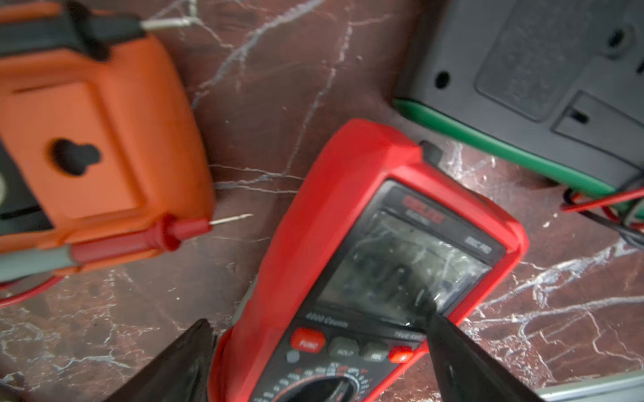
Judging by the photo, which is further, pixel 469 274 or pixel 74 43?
pixel 469 274

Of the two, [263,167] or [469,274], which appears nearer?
[469,274]

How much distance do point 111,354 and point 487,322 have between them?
0.914ft

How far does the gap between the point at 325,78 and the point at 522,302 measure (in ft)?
0.637

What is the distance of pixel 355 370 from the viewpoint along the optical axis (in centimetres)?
9.2

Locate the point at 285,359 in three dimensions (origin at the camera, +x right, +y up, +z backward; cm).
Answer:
(-1.4, -5.7, -8.5)

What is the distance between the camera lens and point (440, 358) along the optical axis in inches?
3.32

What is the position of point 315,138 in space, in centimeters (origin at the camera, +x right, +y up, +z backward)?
(-0.3, 2.8, -11.1)

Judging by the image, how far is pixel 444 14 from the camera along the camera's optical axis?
74 millimetres

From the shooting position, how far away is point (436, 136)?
11.3 centimetres

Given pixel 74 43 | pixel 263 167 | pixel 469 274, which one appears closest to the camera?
pixel 74 43

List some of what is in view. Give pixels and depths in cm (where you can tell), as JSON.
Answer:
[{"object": "table", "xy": [279, 86], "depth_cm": 10.2}, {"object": "green-edged multimeter", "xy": [523, 86], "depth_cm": 7.8}, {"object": "red multimeter", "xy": [383, 250]}, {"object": "orange multimeter", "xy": [87, 146], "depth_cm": 7.3}]

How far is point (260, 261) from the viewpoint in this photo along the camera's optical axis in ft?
0.453

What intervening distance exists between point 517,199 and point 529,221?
19 mm

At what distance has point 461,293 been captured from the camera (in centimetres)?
8.5

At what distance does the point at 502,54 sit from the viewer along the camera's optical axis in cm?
7.5

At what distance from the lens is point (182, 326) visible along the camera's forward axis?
0.157 m

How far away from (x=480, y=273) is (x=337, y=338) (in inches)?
2.24
